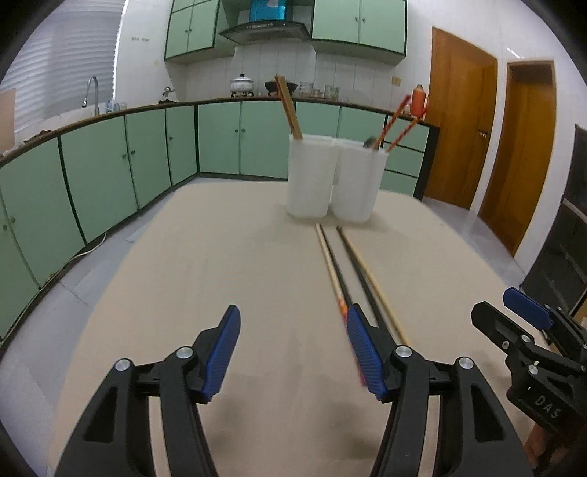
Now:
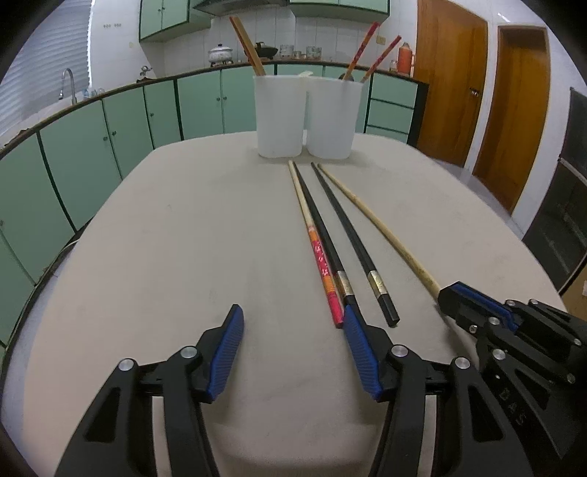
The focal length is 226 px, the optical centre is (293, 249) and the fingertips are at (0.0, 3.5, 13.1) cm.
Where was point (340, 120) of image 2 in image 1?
[364, 187]
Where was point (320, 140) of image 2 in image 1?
[344, 204]
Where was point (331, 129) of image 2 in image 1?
[356, 195]
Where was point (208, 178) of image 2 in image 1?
[242, 234]
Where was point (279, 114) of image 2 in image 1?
[311, 178]
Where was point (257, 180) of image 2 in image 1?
[289, 243]
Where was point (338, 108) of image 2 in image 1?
[364, 176]
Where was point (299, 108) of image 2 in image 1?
[329, 173]
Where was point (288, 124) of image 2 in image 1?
[318, 187]
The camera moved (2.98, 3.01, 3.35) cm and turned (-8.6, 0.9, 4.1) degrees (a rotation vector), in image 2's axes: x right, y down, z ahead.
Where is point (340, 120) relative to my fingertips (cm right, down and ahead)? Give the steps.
Match in image 1: (364, 187)
Lens distortion: too large to triangulate
Depth ~ 26.7 cm
Right of the camera ~ 6.4 cm
Down from the camera ~ -17.7 cm
Offset = (right, down, depth) - fingertips = (6.4, -17.7, 26.7) - (0.0, 3.5, 13.1) = (6.4, -21.2, 13.6) cm
Between the fingers? no
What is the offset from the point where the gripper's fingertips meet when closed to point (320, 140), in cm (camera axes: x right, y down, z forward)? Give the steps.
Match in image 1: (344, 204)
Lens distortion: too large to triangulate
Depth ~ 29.2 cm
Right of the camera ~ 3.8 cm
Down from the camera ~ -15.5 cm
Offset = (right, down, depth) - fingertips = (3.8, -15.5, 29.2) - (0.0, 3.5, 13.1) = (3.8, -19.0, 16.1) cm
Between the fingers? no
